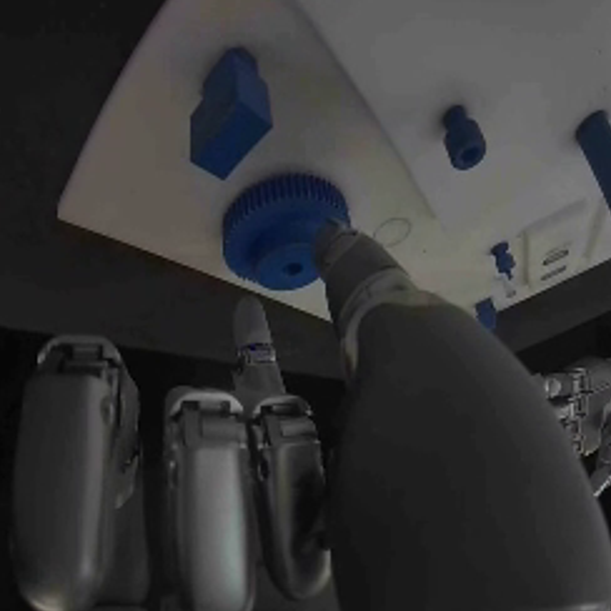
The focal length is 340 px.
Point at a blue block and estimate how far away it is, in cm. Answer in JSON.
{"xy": [234, 113], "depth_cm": 7.3}
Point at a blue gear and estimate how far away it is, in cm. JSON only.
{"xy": [271, 226], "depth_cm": 13.6}
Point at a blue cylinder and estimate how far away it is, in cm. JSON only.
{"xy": [602, 146], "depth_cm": 10.2}
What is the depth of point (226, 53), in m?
0.080
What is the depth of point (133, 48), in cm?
7.7
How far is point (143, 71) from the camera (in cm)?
7.7
